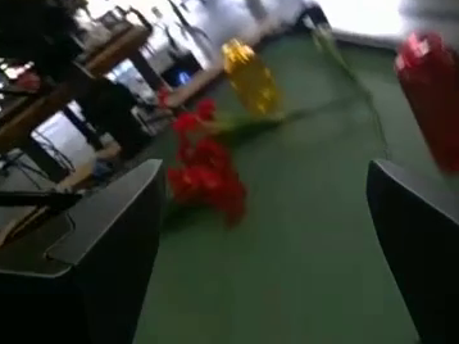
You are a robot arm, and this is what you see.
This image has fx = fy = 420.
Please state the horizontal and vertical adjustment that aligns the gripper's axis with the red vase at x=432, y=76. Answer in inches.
right by 5.5 in and down by 1.3 in
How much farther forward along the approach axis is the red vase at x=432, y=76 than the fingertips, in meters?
0.214 m
